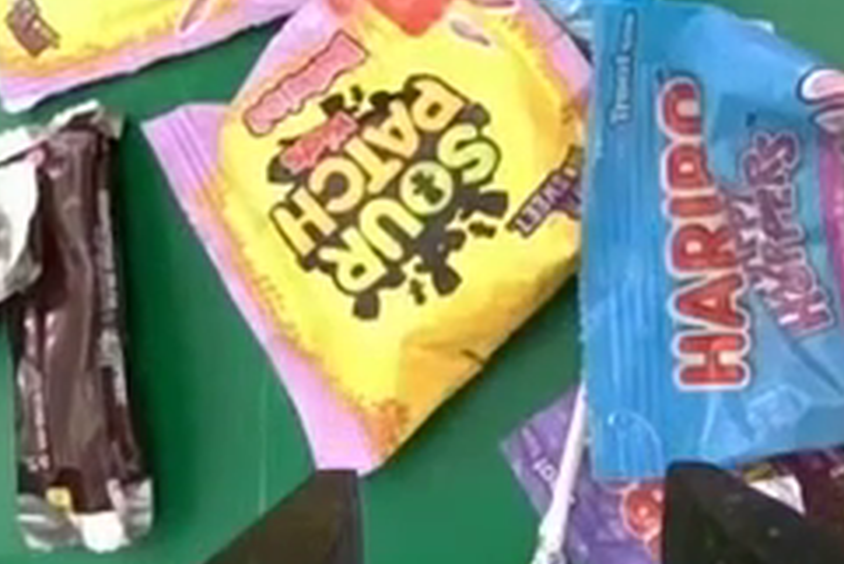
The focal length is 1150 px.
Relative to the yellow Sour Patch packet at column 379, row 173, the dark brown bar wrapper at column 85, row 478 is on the left in the image.
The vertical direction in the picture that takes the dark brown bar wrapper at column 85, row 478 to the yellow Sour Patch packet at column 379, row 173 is up.
